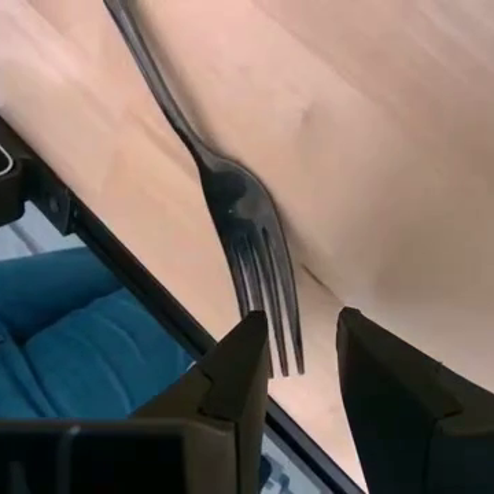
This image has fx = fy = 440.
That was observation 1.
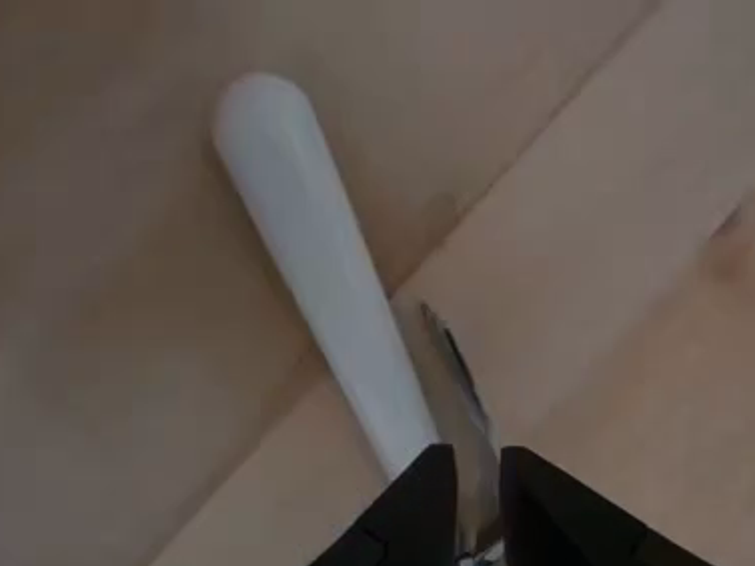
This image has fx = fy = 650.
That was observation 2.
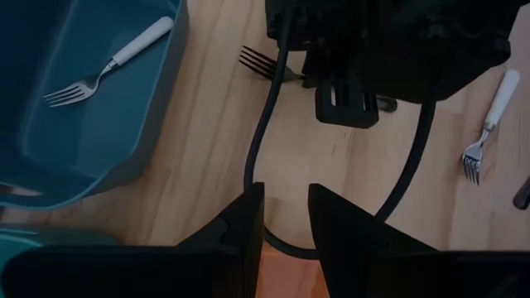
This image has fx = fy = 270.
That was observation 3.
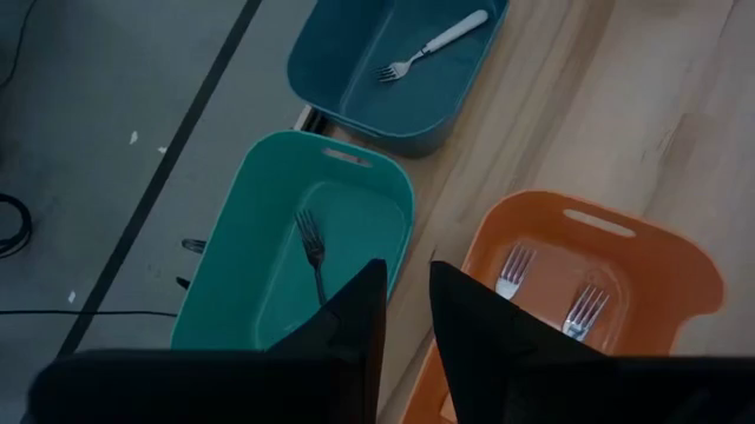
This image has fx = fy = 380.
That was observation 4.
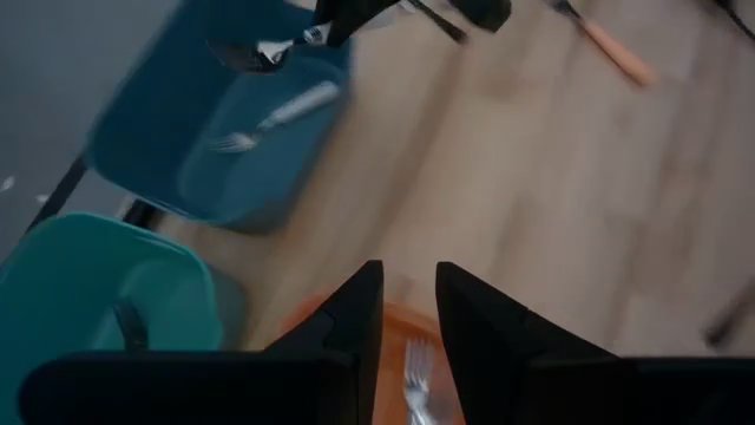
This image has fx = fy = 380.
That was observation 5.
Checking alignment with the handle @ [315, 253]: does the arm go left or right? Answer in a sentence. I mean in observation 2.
It's left for the handle @ [315, 253].

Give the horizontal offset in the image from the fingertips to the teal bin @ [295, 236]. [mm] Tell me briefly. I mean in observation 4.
For the teal bin @ [295, 236]: 118 millimetres to the left.

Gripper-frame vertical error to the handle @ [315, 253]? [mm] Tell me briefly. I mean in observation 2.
34 millimetres up relative to the gripper axis.

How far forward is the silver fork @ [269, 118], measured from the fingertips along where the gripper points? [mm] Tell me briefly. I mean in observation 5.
The silver fork @ [269, 118]: 394 millimetres.

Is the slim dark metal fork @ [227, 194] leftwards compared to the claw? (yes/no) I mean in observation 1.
yes

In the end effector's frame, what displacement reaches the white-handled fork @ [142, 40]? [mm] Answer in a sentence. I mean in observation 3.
Head 161 millimetres to the left, 72 millimetres up and 251 millimetres forward.

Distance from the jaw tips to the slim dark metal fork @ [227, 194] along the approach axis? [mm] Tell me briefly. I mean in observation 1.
Around 22 millimetres to go.

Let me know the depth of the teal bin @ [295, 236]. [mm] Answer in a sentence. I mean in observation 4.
It's about 484 millimetres away.

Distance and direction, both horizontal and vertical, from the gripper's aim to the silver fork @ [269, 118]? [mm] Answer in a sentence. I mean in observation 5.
Move the gripper 150 millimetres to the left and 8 millimetres up.

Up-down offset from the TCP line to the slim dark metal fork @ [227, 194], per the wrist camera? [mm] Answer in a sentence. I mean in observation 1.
Move 27 millimetres up.

